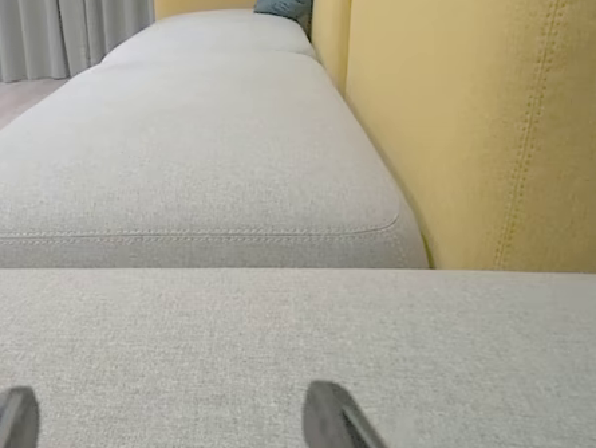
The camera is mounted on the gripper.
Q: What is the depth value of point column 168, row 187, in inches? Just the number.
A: 25.9
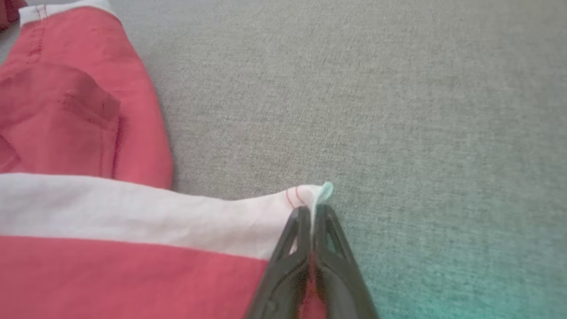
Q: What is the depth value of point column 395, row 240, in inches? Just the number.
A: 3.7
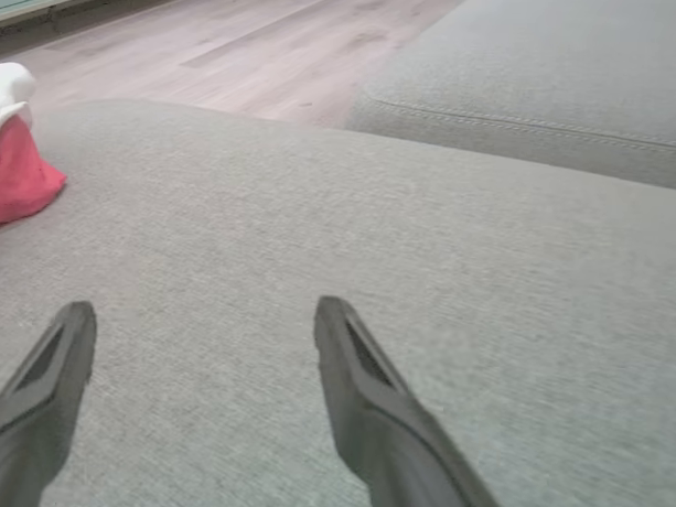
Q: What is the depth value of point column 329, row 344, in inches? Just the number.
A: 3.9
